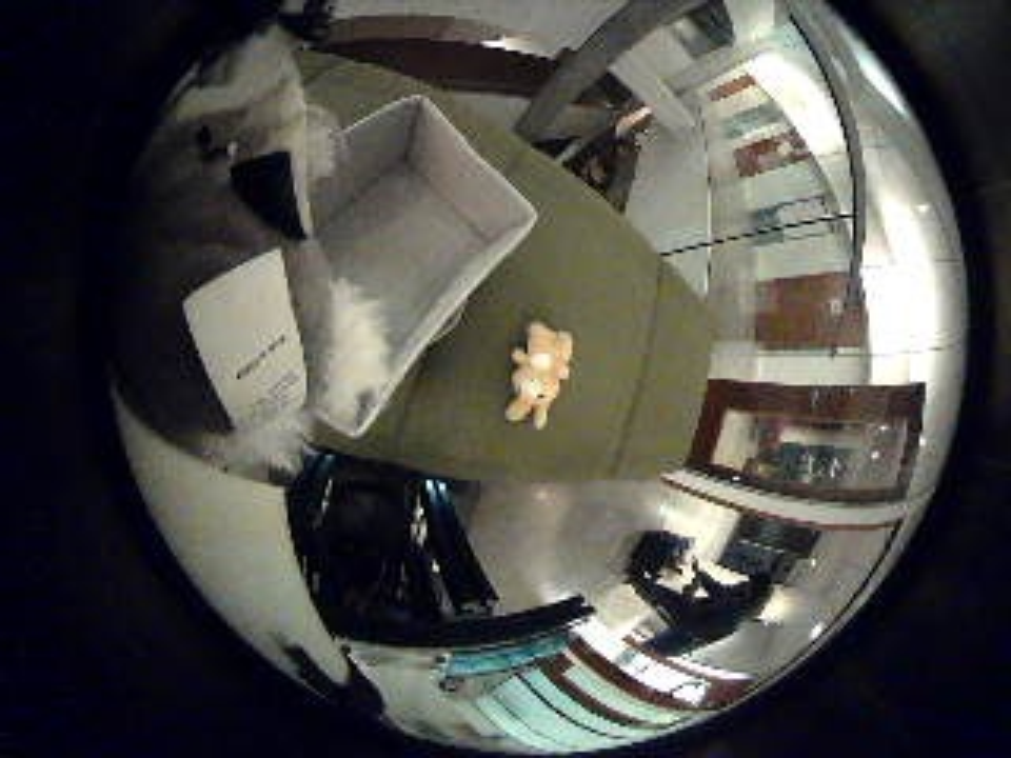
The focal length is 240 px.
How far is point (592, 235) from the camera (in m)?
0.560
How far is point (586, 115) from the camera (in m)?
3.643
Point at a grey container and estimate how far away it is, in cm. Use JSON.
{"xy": [421, 216], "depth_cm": 34.7}
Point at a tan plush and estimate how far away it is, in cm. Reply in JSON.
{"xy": [541, 371], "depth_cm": 39.3}
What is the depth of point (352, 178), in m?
0.239
